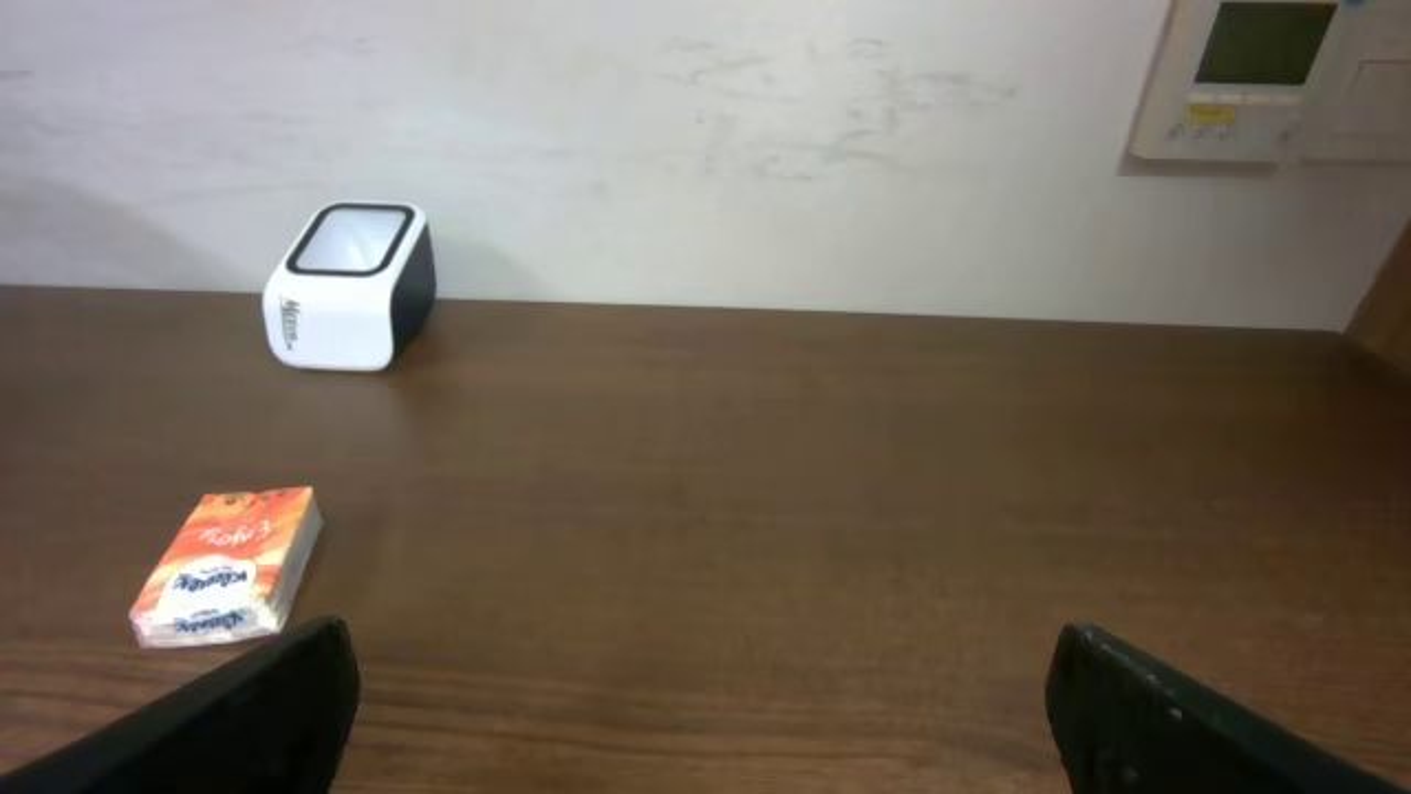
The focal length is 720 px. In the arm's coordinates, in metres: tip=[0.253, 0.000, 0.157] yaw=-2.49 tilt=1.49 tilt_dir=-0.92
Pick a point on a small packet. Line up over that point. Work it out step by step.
Small packet: at (223, 583)
Where the gripper would land: below the image
Gap right in the image ≈ -0.192 m
Gap up in the image ≈ 0.147 m
Image right, in the arm's axes = (cos(yaw), sin(yaw)) = (cos(-2.49), sin(-2.49)) = (-0.795, -0.606)
Image up, in the arm's axes = (-sin(yaw), cos(yaw)) = (0.606, -0.795)
Move = gap right × image right + gap up × image up = -0.192 × (-0.795, -0.606) + 0.147 × (0.606, -0.795) = (0.242, -0.001) m
Goal = tip + move = (0.253, 0.000) + (0.242, -0.001) = (0.495, -0.001) m
Length of the move = √(0.242² + (-0.001)²) = 0.242 m
Lined up before the move (within 0.02 m)? 0.242 ≥ 0.02, so no
